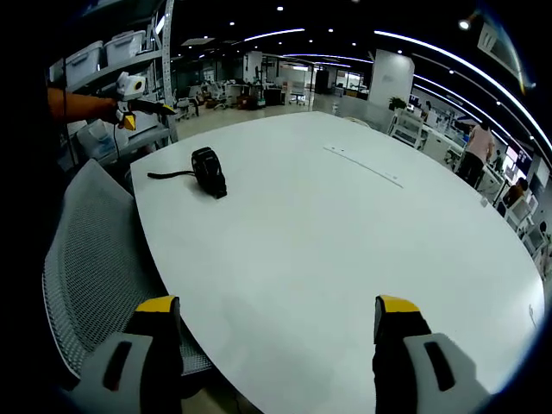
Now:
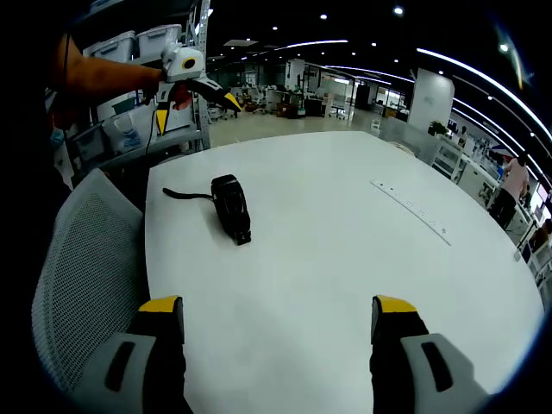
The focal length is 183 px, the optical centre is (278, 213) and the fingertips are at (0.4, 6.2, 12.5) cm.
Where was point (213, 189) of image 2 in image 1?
[193, 158]
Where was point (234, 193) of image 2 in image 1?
[211, 158]
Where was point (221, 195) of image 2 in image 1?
[200, 160]
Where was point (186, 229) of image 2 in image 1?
[174, 198]
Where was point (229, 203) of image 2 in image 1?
[208, 166]
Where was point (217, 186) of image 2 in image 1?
[197, 155]
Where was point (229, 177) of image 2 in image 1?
[206, 148]
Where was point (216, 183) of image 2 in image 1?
[196, 153]
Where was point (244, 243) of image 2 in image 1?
[223, 196]
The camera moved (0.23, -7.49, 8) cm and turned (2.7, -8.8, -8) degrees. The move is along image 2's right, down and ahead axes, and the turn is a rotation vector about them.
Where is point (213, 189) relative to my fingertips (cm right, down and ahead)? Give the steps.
In image 1: (193, 158)
Lens distortion: too large to triangulate
Estimated depth: about 29.3 cm
Right of the camera: about -11.0 cm
Down from the camera: about -4.1 cm
Offset = (right, down, depth) - fingertips = (-11.0, -4.1, 29.3) - (0.4, 6.2, 12.5) = (-11.4, -10.3, 16.8) cm
If I closed now, would that point be between the fingertips? no
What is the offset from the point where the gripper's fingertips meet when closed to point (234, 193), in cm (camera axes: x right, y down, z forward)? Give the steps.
In image 1: (211, 158)
Lens distortion: too large to triangulate
Estimated depth: about 27.2 cm
Right of the camera: about -6.8 cm
Down from the camera: about -3.0 cm
Offset = (right, down, depth) - fingertips = (-6.8, -3.0, 27.2) - (0.4, 6.2, 12.5) = (-7.2, -9.2, 14.7) cm
If I closed now, would that point be between the fingertips? no
